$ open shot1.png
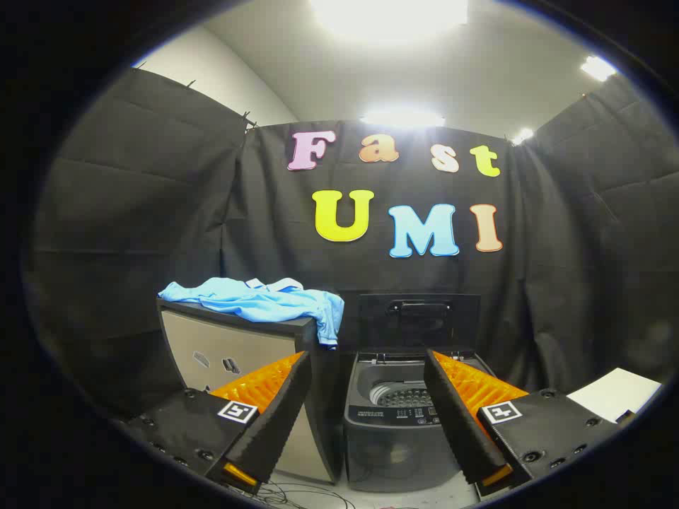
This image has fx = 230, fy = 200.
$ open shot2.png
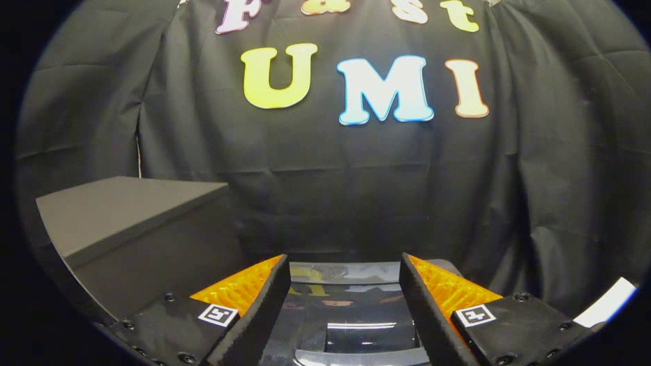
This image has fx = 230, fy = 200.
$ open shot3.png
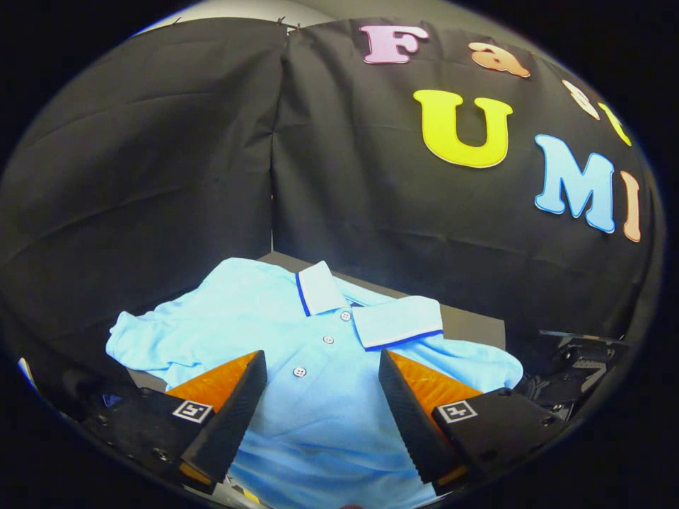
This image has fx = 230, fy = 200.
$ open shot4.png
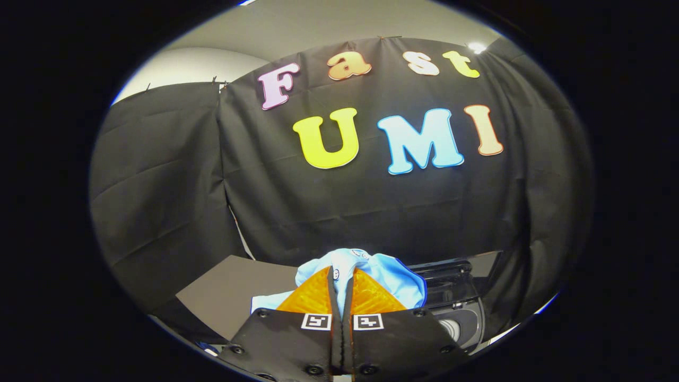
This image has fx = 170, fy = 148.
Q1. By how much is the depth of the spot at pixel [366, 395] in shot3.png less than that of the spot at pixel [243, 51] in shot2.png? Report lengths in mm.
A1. 657 millimetres

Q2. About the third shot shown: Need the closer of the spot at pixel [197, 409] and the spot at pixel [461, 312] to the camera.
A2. the spot at pixel [197, 409]

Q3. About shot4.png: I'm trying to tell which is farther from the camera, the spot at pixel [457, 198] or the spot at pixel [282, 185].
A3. the spot at pixel [282, 185]

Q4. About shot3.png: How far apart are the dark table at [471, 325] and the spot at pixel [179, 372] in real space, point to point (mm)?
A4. 322 millimetres

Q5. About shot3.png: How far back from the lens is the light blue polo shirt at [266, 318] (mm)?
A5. 215 millimetres

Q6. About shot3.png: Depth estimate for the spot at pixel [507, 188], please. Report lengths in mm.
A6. 560 millimetres

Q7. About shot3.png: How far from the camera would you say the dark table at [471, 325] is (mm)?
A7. 242 millimetres

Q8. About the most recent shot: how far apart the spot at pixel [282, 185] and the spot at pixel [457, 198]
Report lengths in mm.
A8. 890 millimetres

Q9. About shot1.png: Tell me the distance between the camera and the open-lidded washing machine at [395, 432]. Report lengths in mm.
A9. 344 millimetres

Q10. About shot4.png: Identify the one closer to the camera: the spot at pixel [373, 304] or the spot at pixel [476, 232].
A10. the spot at pixel [373, 304]

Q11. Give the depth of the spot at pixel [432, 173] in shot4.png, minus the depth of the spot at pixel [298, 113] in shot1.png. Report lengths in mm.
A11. -1679 millimetres

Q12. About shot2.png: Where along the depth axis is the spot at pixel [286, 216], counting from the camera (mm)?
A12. 910 millimetres

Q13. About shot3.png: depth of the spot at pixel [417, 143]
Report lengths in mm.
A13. 630 millimetres

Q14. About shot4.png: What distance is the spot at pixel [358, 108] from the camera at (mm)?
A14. 728 millimetres

